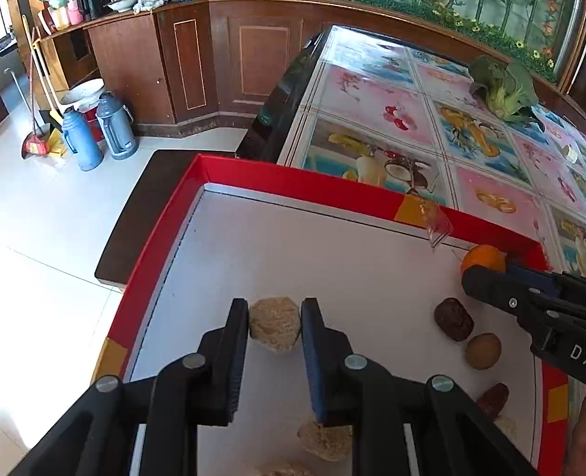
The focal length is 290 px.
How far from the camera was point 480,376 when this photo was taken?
12.7 cm

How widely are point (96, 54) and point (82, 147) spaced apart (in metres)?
0.485

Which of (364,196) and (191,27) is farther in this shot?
(191,27)

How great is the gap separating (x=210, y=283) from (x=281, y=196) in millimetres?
68

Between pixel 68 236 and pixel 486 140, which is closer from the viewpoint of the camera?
pixel 486 140

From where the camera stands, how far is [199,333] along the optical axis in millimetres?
126

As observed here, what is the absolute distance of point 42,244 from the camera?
3.111 ft

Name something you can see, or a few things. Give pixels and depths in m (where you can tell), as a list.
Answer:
- red-rimmed tray [299, 178]: 0.163 m
- orange [481, 258]: 0.147 m
- round brown fruit [482, 350]: 0.122 m
- dark wrinkled fruit [453, 320]: 0.134 m
- rough tan ball [274, 324]: 0.110 m
- red date [494, 400]

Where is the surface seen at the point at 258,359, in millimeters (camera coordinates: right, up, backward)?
(-15, -56, -124)

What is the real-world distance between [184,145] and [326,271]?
4.619ft

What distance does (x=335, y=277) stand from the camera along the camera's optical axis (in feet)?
0.502

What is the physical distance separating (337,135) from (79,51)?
6.207 feet

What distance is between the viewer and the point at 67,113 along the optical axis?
95.7 cm

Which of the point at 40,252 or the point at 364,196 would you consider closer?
the point at 364,196

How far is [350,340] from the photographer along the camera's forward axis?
0.135m

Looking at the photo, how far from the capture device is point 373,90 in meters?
0.308

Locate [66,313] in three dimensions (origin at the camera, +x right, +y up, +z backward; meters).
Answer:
(-0.846, -0.292, -0.809)

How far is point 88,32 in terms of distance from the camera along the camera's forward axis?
0.838m
